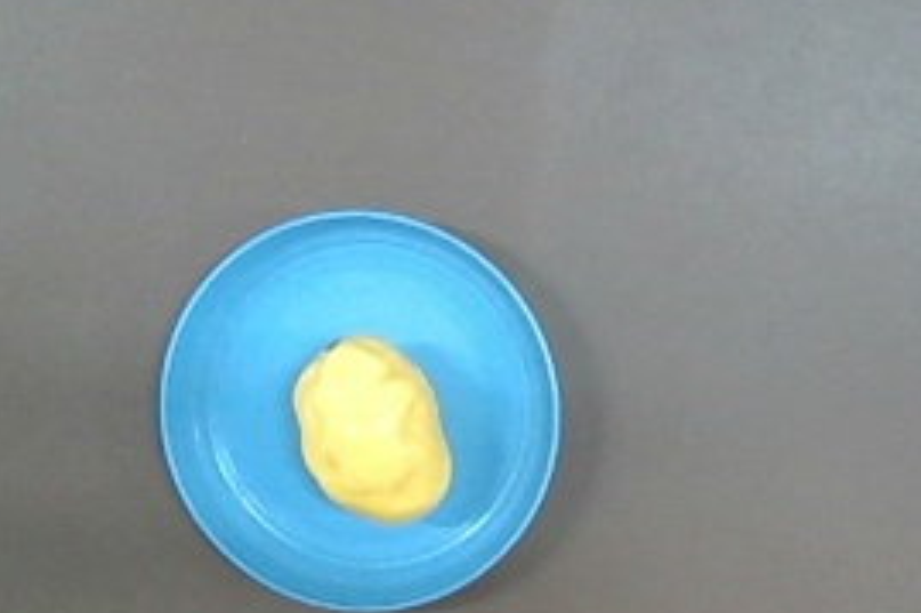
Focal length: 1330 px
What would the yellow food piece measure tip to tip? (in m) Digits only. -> 0.090
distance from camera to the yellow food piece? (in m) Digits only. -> 0.615
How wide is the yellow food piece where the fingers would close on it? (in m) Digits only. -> 0.064
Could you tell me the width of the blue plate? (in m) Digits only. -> 0.198
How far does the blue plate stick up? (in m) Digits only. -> 0.020
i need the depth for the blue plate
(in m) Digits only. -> 0.655
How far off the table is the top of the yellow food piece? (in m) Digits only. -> 0.057
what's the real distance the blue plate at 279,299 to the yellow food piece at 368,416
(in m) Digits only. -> 0.086
